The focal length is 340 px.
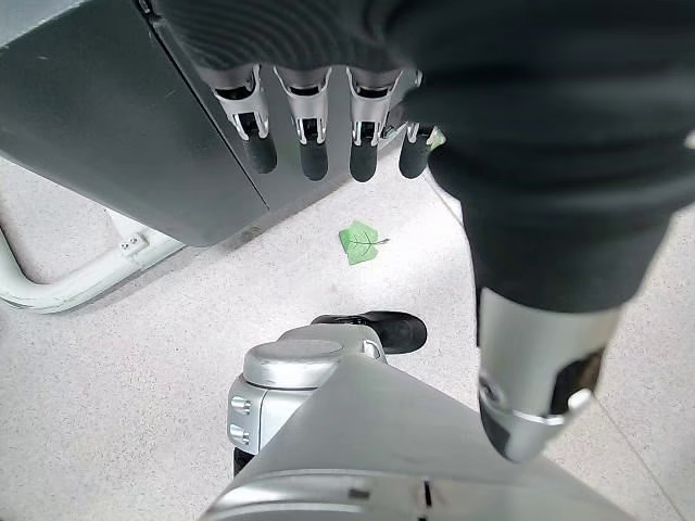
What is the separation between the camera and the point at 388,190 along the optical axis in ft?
2.055

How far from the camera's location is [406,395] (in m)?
0.138

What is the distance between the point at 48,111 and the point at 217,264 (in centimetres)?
40.9

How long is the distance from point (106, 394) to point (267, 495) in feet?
2.118

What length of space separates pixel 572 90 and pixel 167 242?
60.8 centimetres

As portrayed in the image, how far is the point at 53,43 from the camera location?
16.7cm

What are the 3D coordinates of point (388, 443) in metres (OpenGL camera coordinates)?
(0.010, -0.048, -0.099)

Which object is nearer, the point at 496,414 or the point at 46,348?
the point at 496,414

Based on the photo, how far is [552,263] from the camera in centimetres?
5.7

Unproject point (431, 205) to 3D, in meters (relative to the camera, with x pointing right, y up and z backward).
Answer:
(0.139, 0.136, -0.619)

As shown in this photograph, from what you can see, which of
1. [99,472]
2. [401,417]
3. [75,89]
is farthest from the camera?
[99,472]

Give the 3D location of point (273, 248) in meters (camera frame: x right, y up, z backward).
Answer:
(-0.147, 0.057, -0.606)

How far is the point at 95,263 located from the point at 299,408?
1.946ft

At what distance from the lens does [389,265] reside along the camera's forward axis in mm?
600

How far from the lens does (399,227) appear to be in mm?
613

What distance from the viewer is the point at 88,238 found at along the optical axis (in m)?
0.596

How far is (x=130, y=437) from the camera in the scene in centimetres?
55.9

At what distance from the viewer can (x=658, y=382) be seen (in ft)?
1.840

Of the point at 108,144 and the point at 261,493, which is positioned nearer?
the point at 261,493

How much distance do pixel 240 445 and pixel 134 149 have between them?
9.14 inches

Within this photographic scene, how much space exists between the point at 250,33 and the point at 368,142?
0.103 m

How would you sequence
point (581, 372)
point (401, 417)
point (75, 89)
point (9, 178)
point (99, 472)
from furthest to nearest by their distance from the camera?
point (9, 178), point (99, 472), point (75, 89), point (401, 417), point (581, 372)

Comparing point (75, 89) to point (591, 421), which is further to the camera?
point (591, 421)
